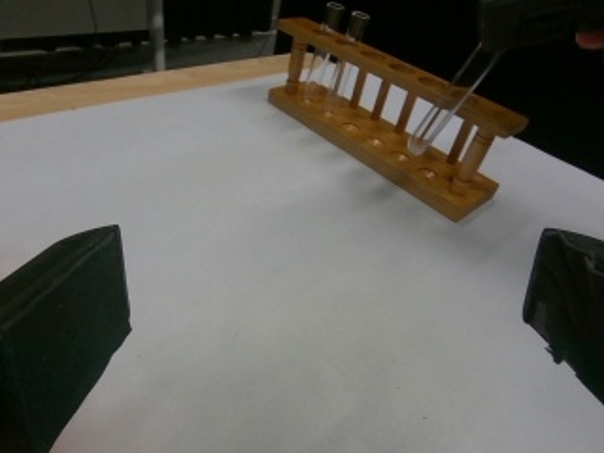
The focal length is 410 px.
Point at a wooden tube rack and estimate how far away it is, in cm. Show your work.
Location: (438, 174)
Opposite edges: (363, 160), (407, 64)
Size in the image = sqrt((407 - 363)^2 + (160 - 64)^2) = 106 px
True size ≈ 8.8 cm
Depth = focal length * true size / size in the image = 410 * 8.8 / 106 = 34.0 cm
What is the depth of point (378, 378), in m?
0.216
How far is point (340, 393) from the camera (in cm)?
20.6
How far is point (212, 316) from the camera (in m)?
0.229
